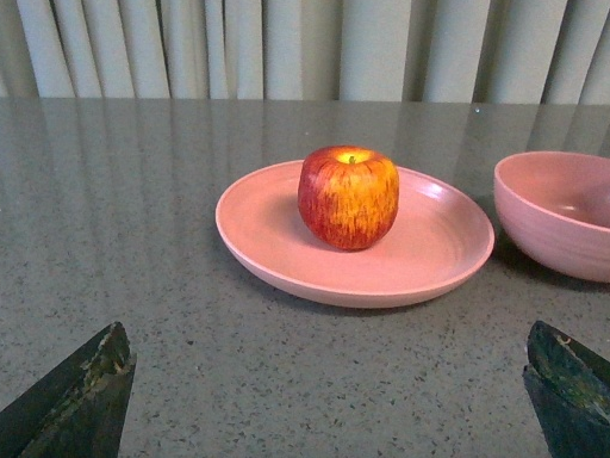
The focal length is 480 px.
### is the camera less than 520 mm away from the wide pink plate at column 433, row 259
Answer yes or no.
Yes.

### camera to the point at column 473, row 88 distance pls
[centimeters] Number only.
73

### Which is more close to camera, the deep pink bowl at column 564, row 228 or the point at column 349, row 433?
point at column 349, row 433

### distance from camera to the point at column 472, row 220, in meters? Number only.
0.35

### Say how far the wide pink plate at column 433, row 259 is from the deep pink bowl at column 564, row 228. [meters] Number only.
0.08

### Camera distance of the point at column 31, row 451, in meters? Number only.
0.06

